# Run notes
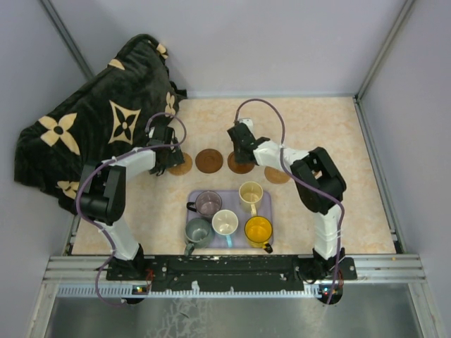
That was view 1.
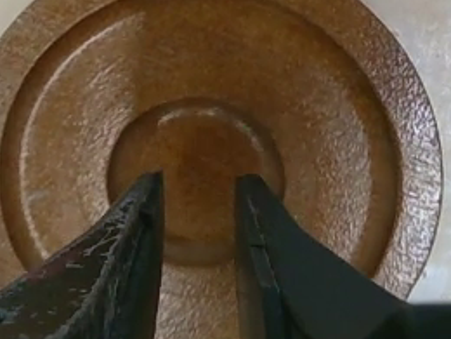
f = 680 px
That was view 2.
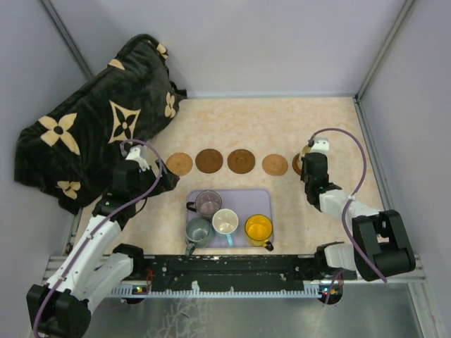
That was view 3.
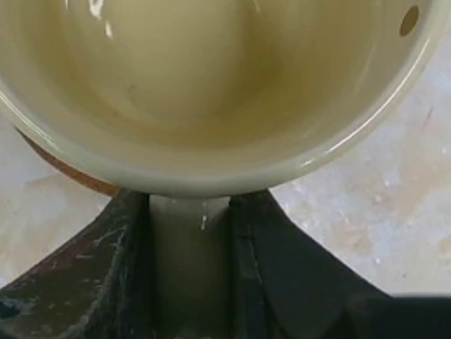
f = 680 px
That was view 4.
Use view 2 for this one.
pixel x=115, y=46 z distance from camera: 14.8 cm.
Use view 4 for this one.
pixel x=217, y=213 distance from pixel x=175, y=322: 2.1 cm.
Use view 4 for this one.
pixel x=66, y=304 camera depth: 7.9 cm.
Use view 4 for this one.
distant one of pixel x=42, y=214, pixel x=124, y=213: Pixel x=42, y=214.
